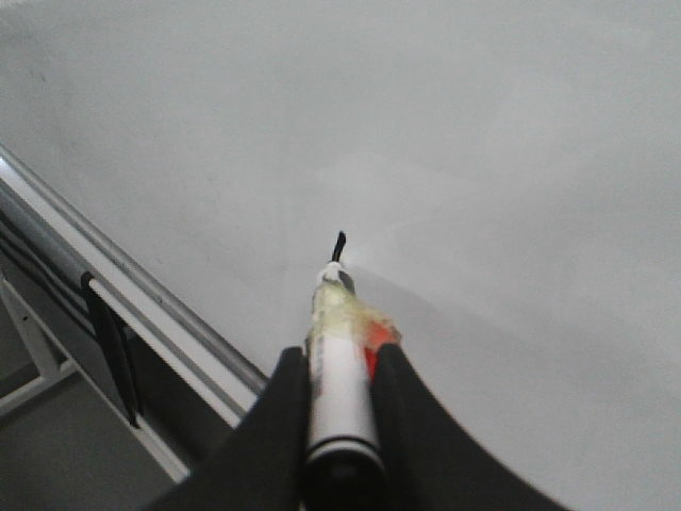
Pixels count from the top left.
z offset the point at (261, 380) from the point at (322, 373) = 21 centimetres
how much farther the point at (81, 438) is than the point at (9, 45) = 83 centimetres
distance from the point at (322, 373) to the point at (588, 494) = 13 centimetres
distance camera to the point at (644, 162) = 12 centimetres
